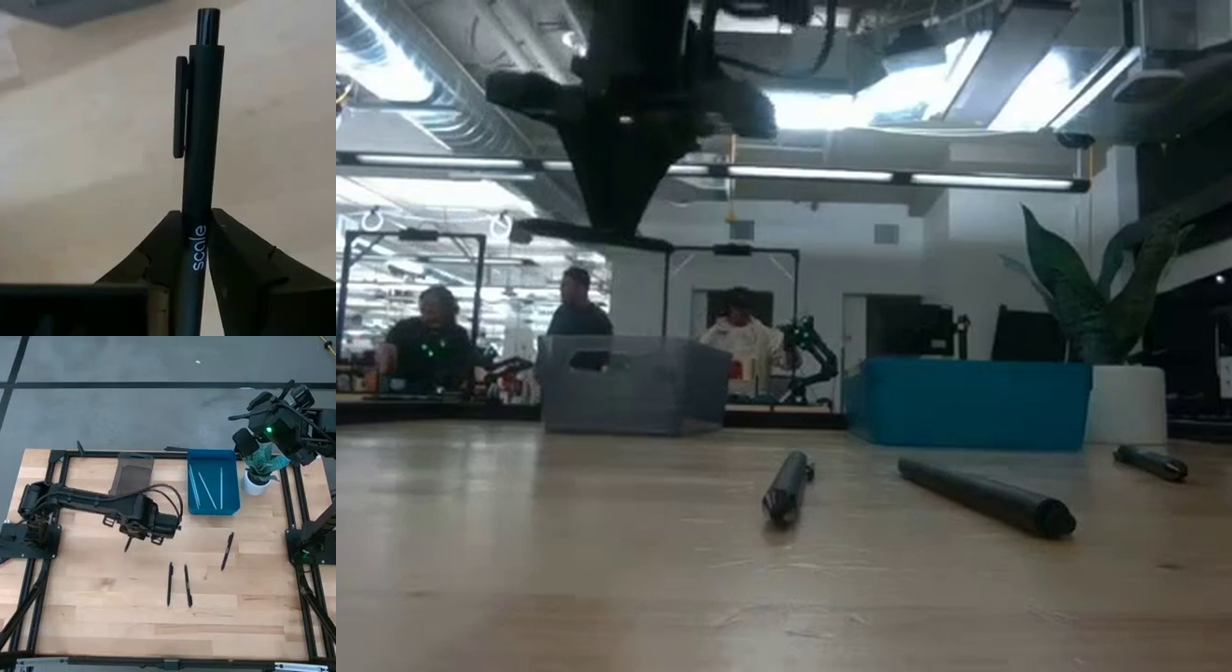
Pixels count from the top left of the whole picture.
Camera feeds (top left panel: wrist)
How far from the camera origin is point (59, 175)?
0.856 feet

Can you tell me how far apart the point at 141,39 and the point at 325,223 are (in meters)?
0.20

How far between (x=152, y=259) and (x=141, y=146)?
7.12 inches

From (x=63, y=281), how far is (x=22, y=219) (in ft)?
0.23

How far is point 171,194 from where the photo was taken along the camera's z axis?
245 millimetres

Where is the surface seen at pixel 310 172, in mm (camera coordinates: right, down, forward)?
(104, 3, 223)

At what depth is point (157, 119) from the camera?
23.8cm

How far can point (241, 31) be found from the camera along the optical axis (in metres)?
0.22

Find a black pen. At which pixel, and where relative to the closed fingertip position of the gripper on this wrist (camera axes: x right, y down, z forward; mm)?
[202,122], offset (3, -33, -21)

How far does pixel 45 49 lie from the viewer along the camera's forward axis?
0.24 m

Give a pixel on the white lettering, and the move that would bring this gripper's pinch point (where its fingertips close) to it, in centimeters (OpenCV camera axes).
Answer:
[196,256], offset (0.2, 0.8, -1.3)

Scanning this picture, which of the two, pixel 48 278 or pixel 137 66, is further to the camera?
pixel 48 278

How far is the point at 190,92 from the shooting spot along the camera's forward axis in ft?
0.29

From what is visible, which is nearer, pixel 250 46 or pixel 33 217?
pixel 250 46

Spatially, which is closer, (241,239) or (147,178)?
(241,239)

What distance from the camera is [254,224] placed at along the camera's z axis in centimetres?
23.7

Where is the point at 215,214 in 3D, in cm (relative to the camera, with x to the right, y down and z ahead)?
(1.5, 1.5, 9.7)

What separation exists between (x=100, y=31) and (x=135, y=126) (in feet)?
0.26

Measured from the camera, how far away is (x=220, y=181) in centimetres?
23.6
